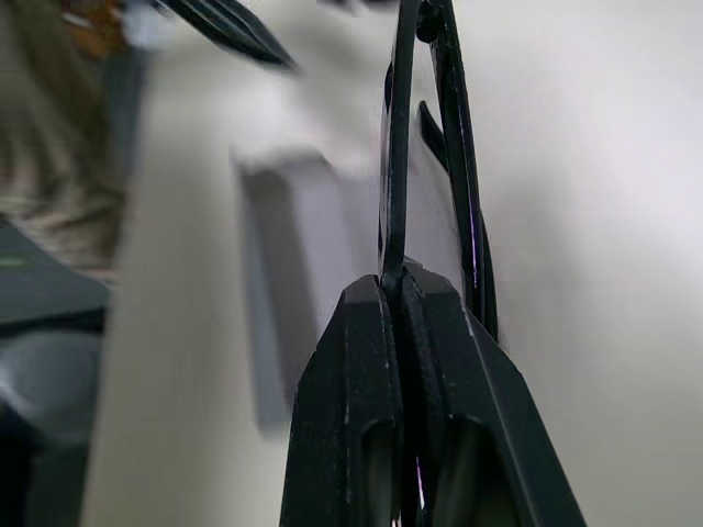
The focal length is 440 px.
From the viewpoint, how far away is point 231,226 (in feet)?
0.850

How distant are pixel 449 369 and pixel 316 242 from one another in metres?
0.193

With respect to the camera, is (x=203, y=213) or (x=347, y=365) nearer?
(x=347, y=365)

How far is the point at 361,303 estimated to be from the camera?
76mm

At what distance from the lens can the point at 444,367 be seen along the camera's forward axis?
0.200 ft

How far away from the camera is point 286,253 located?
24.6 centimetres

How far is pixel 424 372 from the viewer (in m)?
0.063

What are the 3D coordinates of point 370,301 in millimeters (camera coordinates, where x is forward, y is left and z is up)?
(76, -4, -7)

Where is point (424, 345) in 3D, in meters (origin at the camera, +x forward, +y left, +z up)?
(0.066, -0.012, -0.013)

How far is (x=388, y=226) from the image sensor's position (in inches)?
3.58

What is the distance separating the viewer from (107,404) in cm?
20.9

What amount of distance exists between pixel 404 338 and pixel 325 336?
13mm

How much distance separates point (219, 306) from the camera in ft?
0.758

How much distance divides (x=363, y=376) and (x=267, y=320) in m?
0.169

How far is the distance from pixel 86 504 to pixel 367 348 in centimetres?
19.5

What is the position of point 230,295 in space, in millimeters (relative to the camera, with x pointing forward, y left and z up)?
(234, 64, -18)

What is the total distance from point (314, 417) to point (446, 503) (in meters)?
0.023

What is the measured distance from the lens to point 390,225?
0.297ft
